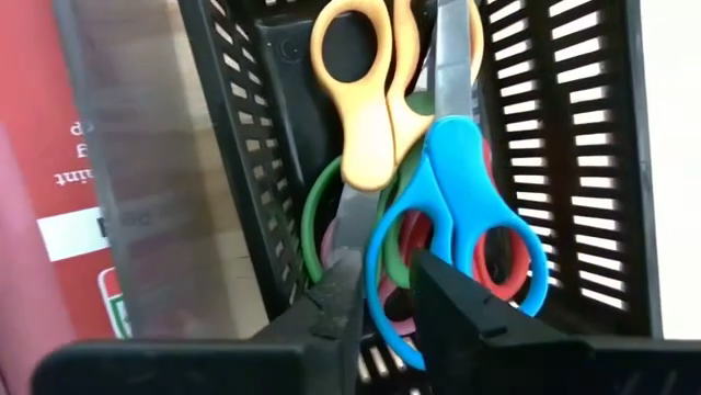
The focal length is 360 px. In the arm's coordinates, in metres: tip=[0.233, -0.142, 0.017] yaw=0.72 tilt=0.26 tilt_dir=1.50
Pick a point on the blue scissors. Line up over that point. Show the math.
Blue scissors: pixel (460, 209)
Going straight down, the gripper lands at: (379, 254)
Gap right in the picture ≈ 0.022 m
Gap up in the picture ≈ 0.016 m
Picture right, in the arm's axes = (cos(yaw), sin(yaw)) = (cos(0.72), sin(0.72)) = (0.752, 0.659)
Picture up, in the arm's axes = (-sin(yaw), cos(yaw)) = (-0.659, 0.752)
Move = gap right × picture right + gap up × picture up = 0.022 × (0.752, 0.659) + 0.016 × (-0.659, 0.752) = (0.006, 0.027) m
Goal = tip + move = (0.233, -0.142) + (0.006, 0.027) = (0.239, -0.115) m
Distance to move = √(0.006² + 0.027²) = 0.028 m
Lined up already (within 0.02 m)? 0.028 ≥ 0.02, so no
